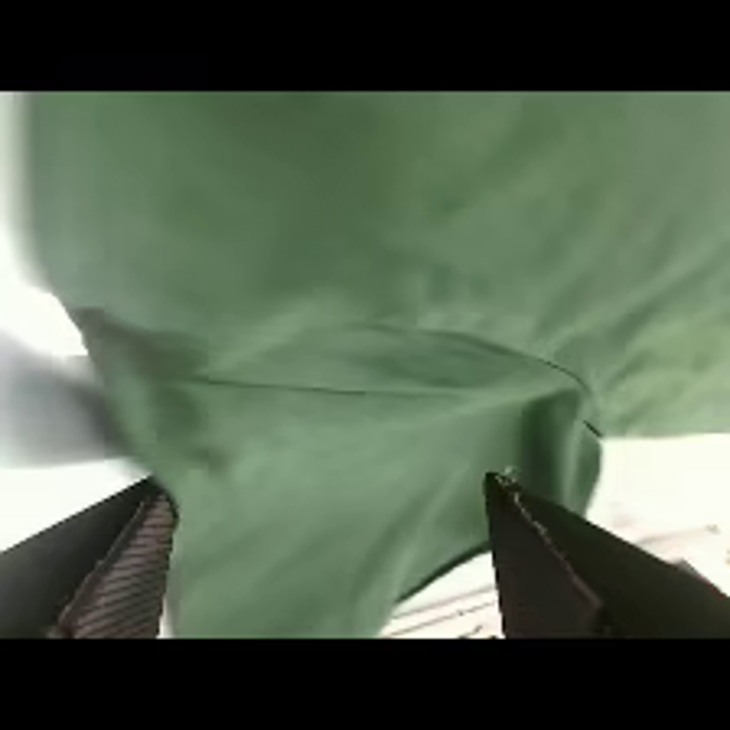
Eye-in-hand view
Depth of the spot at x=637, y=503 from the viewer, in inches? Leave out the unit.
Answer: 16.9
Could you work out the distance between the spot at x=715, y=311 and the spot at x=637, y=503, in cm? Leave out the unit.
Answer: 15.9
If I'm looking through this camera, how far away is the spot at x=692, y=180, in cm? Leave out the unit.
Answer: 22.6
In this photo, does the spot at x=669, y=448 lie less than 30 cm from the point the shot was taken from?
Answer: no
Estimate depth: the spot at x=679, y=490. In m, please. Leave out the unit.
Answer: 0.447
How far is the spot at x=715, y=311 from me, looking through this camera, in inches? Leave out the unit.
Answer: 11.9
